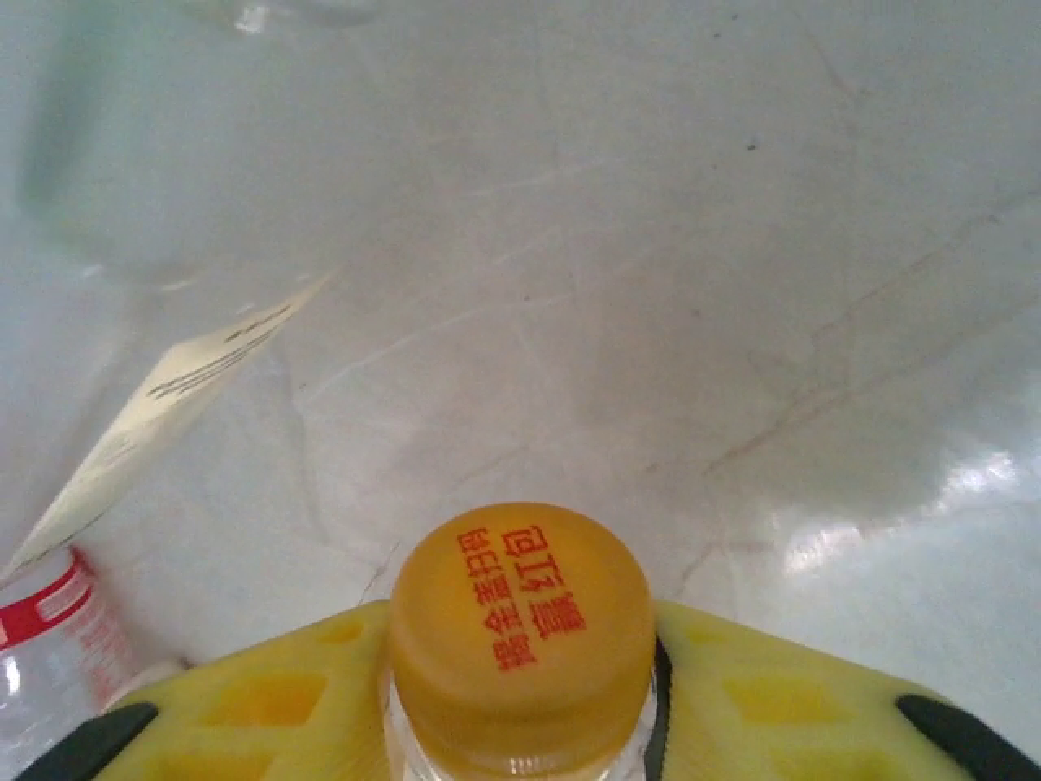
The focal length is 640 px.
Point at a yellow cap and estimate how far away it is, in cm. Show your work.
Pixel: (522, 614)
Endpoints: (389, 647), (652, 632)
Size in the image = √((652 - 389)² + (647 - 632)²) = 263 px
Physical size ≈ 3.1 cm
Depth = focal length · physical size / size in the image = 640 · 3.1 / 263 = 7.5 cm
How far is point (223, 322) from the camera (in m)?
0.138
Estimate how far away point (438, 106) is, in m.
0.092
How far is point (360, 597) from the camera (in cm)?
16.5
